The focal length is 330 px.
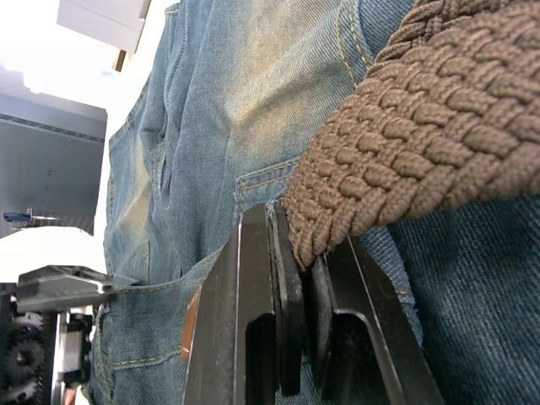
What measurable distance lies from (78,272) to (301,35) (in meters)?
0.163

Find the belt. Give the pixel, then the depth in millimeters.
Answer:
[421, 143], 55 millimeters

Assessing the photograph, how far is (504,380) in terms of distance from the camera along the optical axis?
72 mm

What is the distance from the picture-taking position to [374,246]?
9.1 cm

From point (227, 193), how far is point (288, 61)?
0.075m

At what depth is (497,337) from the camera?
73mm

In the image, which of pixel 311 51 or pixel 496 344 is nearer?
pixel 496 344

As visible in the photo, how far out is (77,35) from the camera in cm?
52.1

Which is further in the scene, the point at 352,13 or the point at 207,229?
the point at 207,229

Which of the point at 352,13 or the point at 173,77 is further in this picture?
the point at 173,77

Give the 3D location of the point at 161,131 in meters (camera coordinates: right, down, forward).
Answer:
(-0.088, -0.057, 0.277)

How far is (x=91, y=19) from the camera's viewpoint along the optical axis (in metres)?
0.503

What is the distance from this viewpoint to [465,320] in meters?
0.079

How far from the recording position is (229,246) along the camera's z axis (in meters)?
0.070

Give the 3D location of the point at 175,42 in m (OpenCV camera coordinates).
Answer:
(-0.083, -0.142, 0.299)

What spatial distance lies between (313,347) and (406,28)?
69mm

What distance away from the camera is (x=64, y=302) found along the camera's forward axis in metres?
0.168

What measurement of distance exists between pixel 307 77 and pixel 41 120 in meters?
0.843
